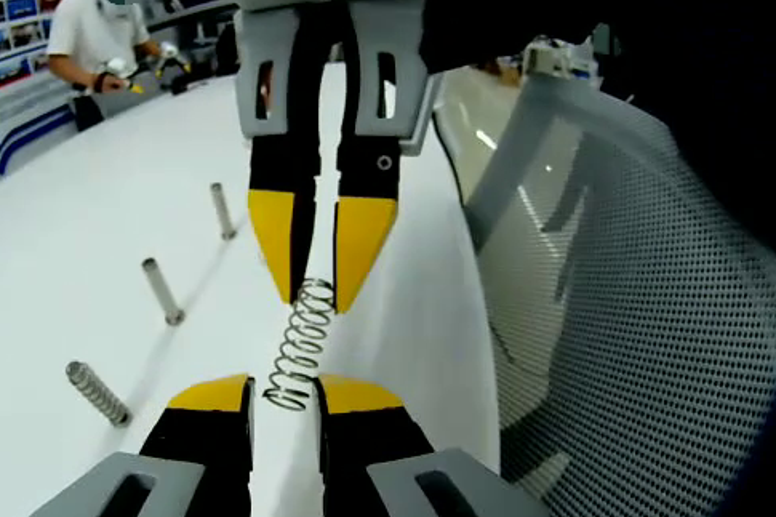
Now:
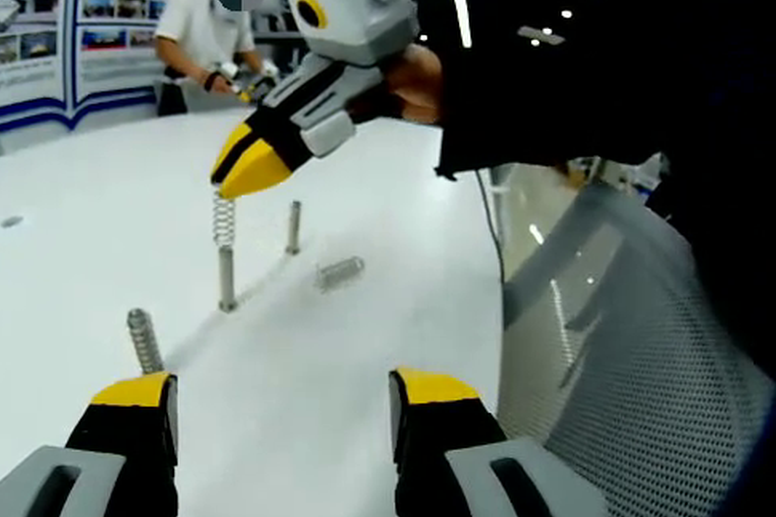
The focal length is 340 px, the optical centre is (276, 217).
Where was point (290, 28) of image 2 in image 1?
[188, 4]
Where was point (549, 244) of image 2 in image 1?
[504, 147]
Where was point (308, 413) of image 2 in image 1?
[285, 414]
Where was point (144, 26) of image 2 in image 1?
[42, 48]
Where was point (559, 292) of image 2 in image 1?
[527, 194]
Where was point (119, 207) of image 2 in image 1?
[52, 243]
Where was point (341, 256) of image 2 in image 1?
hidden
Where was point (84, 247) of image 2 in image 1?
[28, 298]
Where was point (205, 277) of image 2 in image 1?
[147, 292]
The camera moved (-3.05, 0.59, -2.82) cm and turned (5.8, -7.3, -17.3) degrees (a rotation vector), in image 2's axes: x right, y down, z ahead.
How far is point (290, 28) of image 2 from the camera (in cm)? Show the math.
Same point in image 1: (188, 4)
Lens distortion: too large to triangulate
Depth by eye ≈ 230.1 cm
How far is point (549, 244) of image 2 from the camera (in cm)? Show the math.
Same point in image 1: (504, 147)
Lens distortion: too large to triangulate
Depth by eye ≈ 26.9 cm
